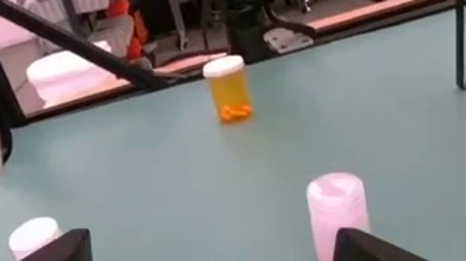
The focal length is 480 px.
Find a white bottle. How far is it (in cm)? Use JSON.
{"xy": [335, 190], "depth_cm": 27.0}
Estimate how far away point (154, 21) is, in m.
3.762
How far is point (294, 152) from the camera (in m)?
0.442
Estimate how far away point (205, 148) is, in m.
0.504
